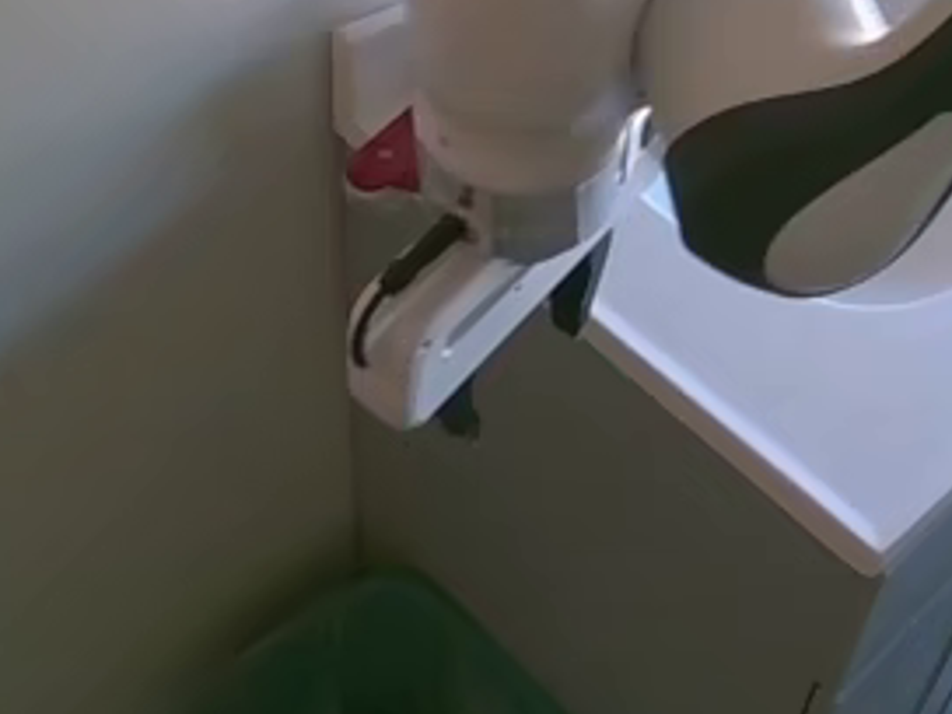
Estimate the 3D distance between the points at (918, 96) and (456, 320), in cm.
23.0
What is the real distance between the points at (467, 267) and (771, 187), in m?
0.168
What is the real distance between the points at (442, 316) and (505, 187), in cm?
6.3
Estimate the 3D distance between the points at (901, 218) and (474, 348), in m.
0.224
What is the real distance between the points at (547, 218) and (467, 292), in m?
0.048
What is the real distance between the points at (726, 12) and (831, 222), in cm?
8.8
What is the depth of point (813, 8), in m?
0.496
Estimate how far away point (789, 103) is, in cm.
47.5
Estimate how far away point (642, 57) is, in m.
0.528
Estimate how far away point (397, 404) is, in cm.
60.4
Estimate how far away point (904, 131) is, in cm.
46.7
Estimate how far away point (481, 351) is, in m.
0.632
